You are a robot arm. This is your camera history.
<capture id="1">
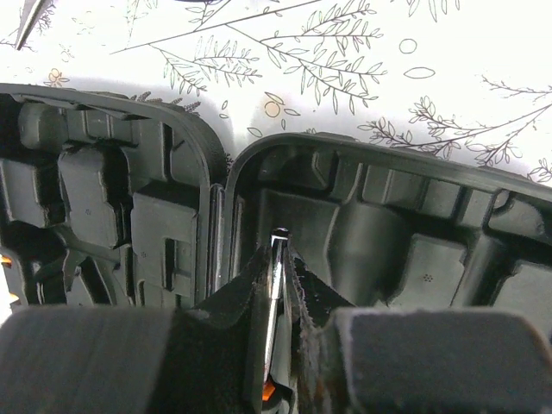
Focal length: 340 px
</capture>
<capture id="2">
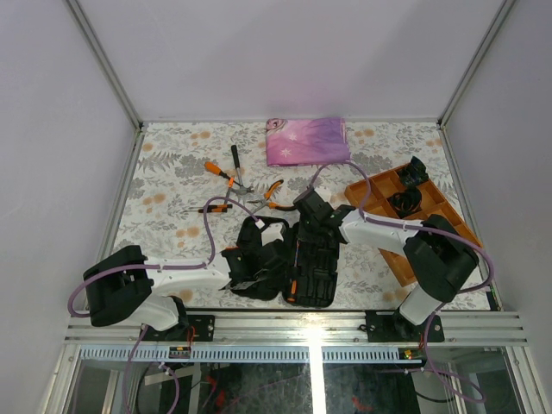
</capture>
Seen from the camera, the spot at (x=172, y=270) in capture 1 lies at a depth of one hundred eighty-one millimetres.
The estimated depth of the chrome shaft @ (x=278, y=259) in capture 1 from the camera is one hundred thirty-four millimetres.
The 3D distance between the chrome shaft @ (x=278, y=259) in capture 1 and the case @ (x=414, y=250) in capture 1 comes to fifty-six millimetres.
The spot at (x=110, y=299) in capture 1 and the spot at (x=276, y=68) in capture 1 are one hundred eighty-one millimetres apart.
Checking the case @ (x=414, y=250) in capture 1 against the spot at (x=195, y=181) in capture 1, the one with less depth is the case @ (x=414, y=250) in capture 1.
